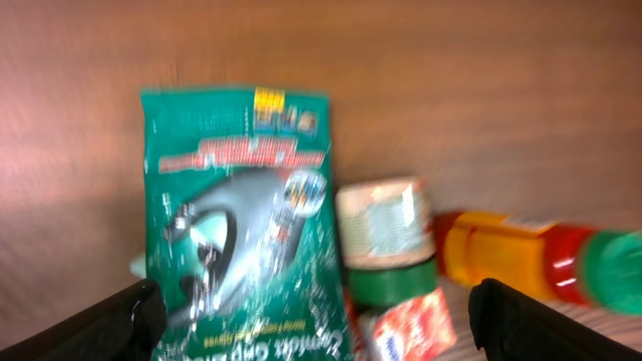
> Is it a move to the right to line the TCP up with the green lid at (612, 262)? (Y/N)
Y
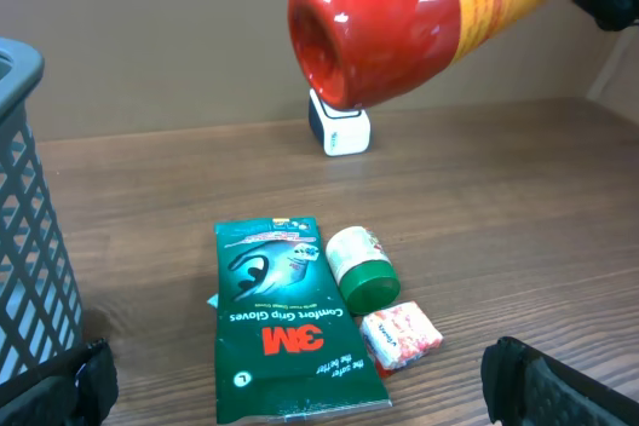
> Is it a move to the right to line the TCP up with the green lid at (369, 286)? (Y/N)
Y
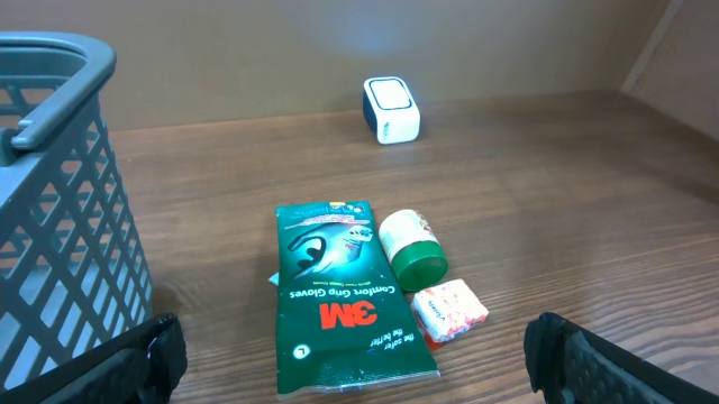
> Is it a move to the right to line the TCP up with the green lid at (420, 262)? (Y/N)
Y
